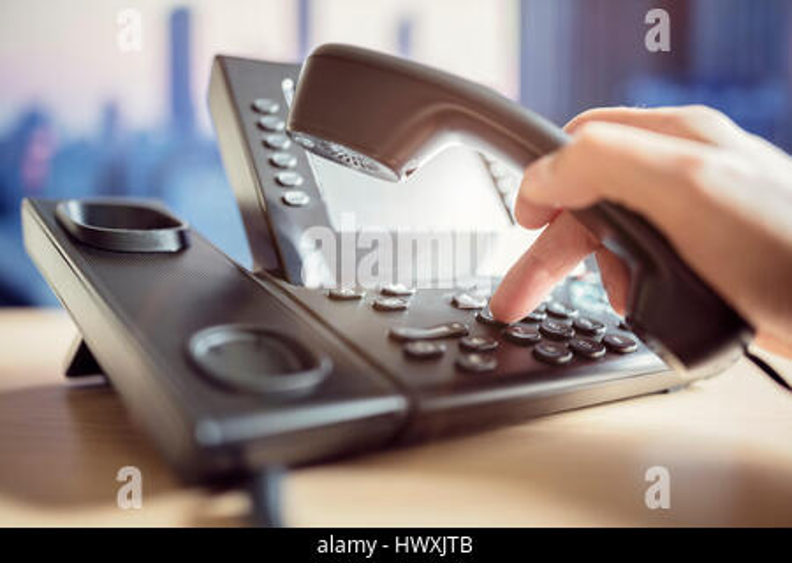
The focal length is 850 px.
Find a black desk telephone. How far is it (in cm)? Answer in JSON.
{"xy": [377, 336], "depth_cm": 26.1}
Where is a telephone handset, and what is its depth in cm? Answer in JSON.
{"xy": [474, 115], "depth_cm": 28.3}
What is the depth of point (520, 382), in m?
0.253
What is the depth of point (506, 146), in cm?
27.8
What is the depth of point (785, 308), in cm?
24.1
